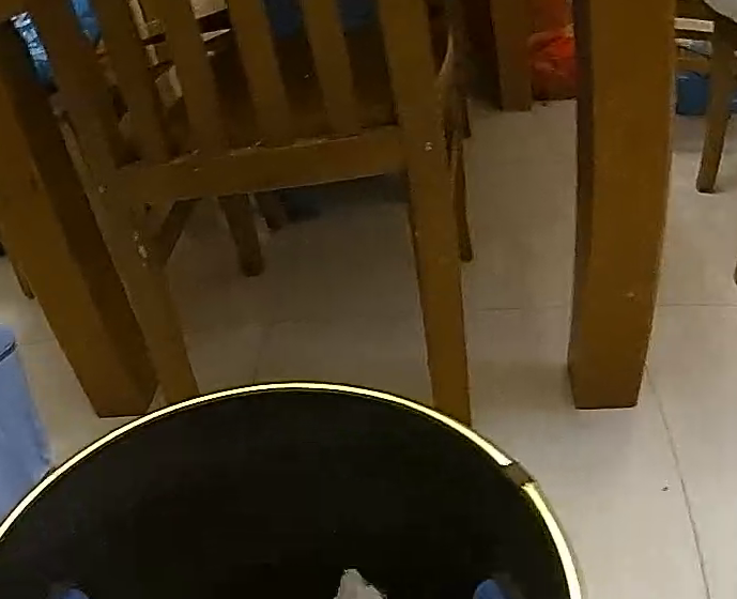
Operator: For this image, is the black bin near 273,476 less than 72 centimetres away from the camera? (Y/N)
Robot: Y.
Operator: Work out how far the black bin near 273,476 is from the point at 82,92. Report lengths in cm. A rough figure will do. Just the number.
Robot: 51
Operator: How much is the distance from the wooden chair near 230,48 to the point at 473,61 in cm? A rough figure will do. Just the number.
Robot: 140
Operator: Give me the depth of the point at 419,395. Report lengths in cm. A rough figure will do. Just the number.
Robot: 91
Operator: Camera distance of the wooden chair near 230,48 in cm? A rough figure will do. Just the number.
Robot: 60
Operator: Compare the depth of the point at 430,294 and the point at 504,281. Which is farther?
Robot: point at 504,281
